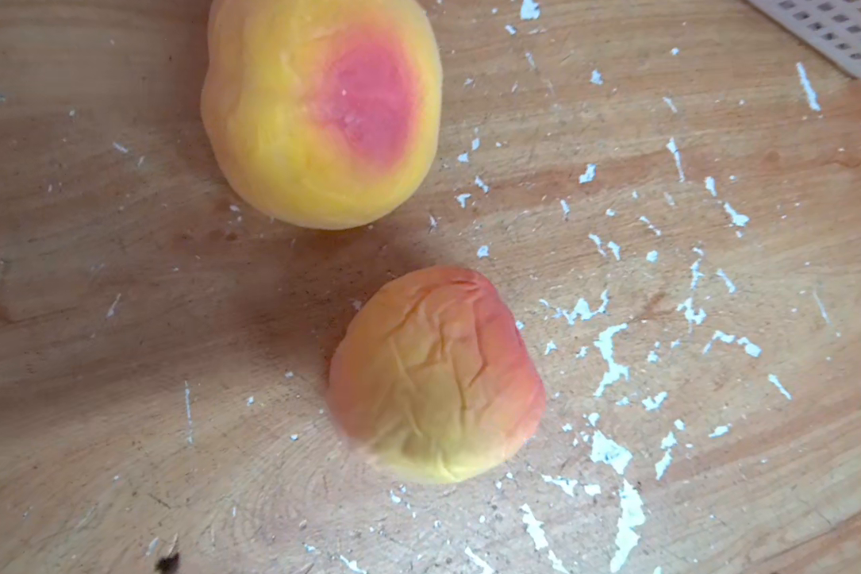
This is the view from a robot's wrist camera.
Question: Teleop here, how wide is the peach @ (438, 396) so I can set the jaws? No need to be exact.
Answer: 65 mm

Question: In this picture, how far from the camera is the peach @ (438, 396)? No need to be exact.
Answer: 156 mm

